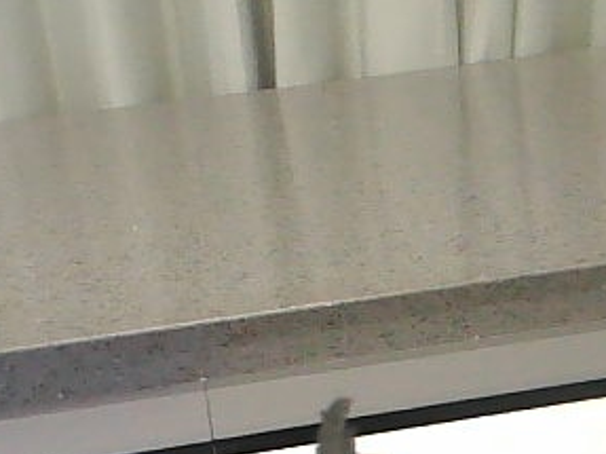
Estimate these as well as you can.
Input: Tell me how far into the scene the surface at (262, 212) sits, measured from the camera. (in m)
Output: About 0.82 meters
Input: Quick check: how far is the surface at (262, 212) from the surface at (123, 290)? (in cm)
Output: About 17 centimeters
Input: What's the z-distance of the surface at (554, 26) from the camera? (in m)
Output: About 1.30 meters
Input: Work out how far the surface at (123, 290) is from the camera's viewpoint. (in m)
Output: About 0.69 meters
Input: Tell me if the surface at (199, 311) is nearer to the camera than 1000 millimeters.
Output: Yes
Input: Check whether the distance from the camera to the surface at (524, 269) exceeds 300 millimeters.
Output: Yes
